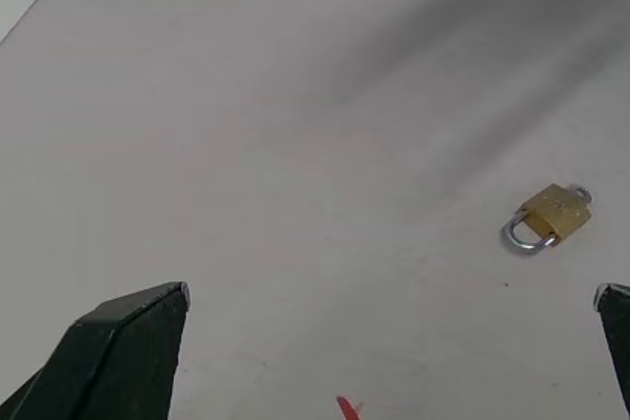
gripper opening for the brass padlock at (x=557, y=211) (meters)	0.022
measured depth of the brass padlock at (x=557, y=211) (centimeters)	25.9
